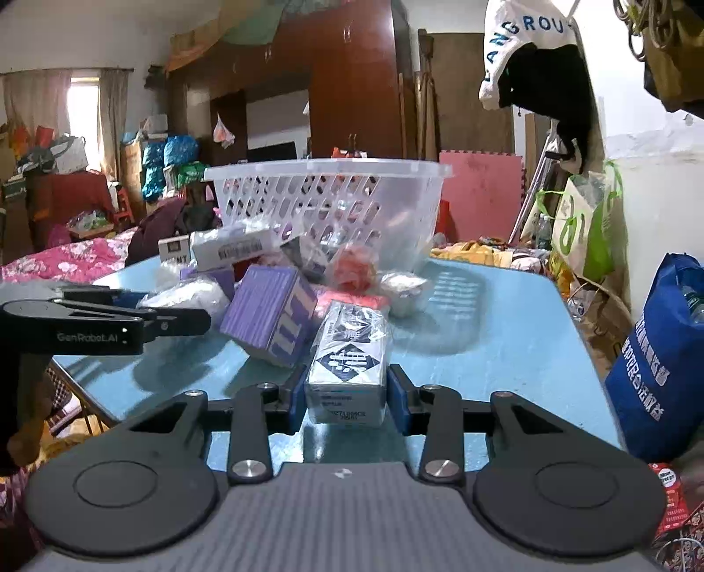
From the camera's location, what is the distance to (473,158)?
244.6 cm

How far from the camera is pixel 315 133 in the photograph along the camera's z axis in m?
2.486

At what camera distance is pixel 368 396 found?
0.115m

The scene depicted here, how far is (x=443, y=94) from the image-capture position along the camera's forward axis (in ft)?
7.878

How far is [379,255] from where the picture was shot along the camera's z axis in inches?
12.31

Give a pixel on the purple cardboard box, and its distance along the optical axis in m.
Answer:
(268, 317), 0.187 m

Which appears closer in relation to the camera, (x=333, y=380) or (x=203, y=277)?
(x=333, y=380)

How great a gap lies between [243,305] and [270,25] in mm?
3246

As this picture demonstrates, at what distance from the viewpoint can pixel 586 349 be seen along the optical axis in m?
0.215

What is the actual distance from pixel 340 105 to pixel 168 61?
2.501 m

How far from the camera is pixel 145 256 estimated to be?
3.820 ft

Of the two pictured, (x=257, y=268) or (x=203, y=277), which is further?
(x=203, y=277)

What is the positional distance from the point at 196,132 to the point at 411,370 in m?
3.677

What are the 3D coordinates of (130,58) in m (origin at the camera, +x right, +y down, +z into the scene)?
(-2.667, -2.885, 2.523)

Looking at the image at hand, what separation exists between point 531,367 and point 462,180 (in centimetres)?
267.9

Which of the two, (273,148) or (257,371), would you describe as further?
(273,148)

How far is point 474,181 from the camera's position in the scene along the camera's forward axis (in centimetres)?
250.1

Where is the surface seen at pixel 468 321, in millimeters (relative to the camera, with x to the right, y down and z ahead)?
(102, 23, 267)
